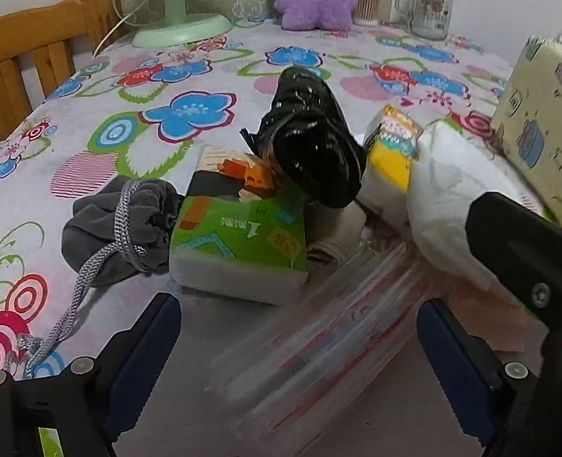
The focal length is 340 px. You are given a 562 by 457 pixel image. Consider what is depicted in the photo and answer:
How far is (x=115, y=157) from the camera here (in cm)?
22.4

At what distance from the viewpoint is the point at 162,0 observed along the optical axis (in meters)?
0.521

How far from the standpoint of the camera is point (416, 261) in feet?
0.488

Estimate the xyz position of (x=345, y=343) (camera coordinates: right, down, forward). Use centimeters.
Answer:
(2.5, 4.6, 12.8)

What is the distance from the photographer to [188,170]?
0.685 ft

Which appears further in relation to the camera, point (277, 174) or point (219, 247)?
point (277, 174)

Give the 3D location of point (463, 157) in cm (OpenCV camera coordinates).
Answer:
(8.4, -3.2, 13.6)

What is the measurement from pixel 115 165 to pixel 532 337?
10.69 inches

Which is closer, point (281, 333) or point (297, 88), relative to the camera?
point (281, 333)

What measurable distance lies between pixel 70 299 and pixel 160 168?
0.351ft

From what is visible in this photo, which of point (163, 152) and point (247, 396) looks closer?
point (247, 396)

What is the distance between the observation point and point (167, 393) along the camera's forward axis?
11.3cm

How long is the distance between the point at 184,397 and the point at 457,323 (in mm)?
98

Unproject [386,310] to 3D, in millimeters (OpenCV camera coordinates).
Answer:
(45, 36, 137)

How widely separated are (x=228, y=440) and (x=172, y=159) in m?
0.178

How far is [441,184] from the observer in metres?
0.113

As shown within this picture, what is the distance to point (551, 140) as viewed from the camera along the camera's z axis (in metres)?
0.161

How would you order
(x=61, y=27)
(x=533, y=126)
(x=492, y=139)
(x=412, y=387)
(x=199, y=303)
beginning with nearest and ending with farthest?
(x=412, y=387)
(x=199, y=303)
(x=533, y=126)
(x=492, y=139)
(x=61, y=27)

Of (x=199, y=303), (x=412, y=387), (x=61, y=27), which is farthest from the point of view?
(x=61, y=27)

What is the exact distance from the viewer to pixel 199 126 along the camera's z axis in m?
0.248

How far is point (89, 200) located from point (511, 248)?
169mm

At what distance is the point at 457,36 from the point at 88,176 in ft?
2.274

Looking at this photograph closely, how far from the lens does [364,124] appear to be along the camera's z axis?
0.249 meters
